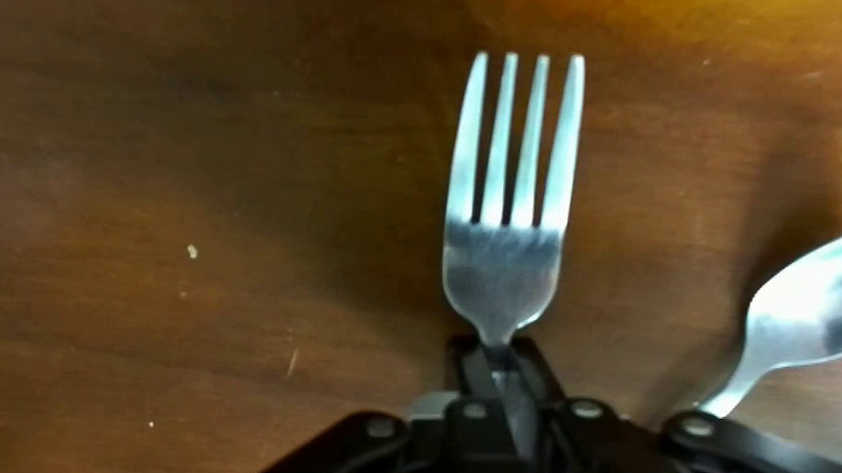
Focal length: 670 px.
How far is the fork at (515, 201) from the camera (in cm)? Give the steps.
Actual size: about 2.9 cm
Edges: (448, 193), (569, 209)
Size in pixels = sqrt((569 - 448)^2 + (209 - 193)^2) = 122 px
Distance from the camera = focal length * actual size / size in pixels = 670 * 2.9 / 122 = 15.9 cm
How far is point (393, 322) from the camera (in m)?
0.18
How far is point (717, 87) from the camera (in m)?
0.15
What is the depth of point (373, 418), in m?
0.12
